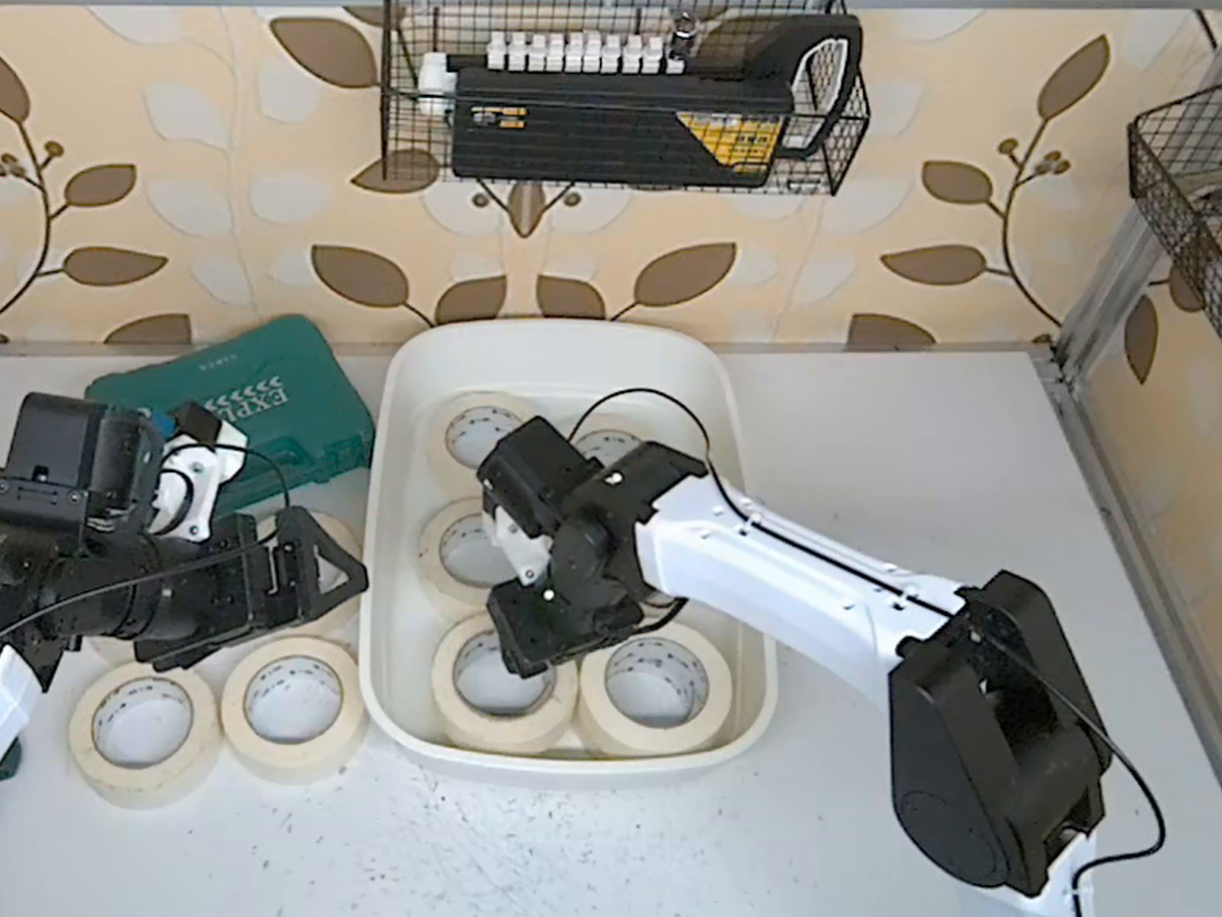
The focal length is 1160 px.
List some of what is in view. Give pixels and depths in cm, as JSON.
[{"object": "black yellow box", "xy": [756, 98], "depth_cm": 84.9}]
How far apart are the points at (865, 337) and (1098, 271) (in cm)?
23.2
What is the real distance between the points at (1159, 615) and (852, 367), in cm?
36.9
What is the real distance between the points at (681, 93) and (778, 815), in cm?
55.8
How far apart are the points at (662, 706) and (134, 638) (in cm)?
50.7
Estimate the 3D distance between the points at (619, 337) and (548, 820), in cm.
46.3
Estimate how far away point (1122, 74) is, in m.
1.020
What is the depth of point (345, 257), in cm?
117.7
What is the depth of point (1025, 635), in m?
0.541
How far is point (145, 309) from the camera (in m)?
1.221
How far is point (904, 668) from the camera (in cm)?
53.1
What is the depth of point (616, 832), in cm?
90.4
